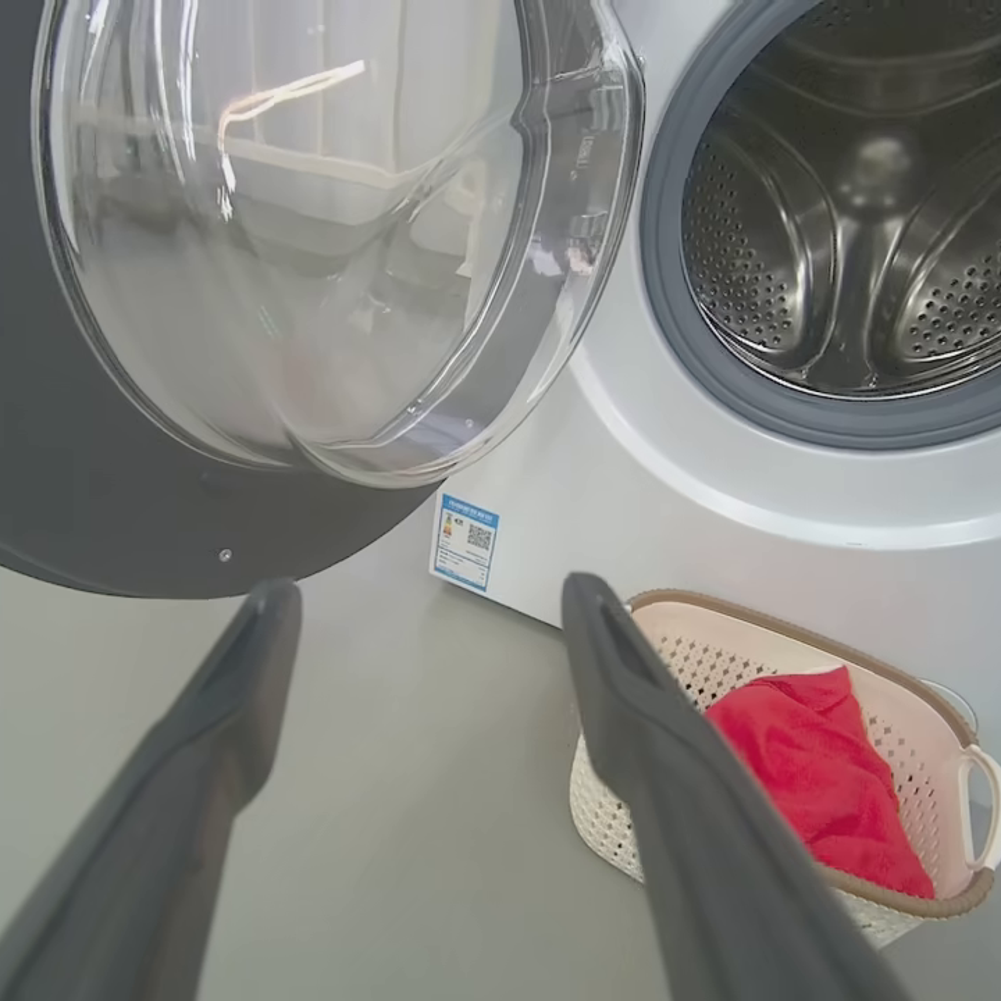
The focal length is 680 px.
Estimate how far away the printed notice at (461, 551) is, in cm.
76.8
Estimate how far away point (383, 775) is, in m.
0.567
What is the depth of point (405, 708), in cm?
62.4
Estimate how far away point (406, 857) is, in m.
0.518
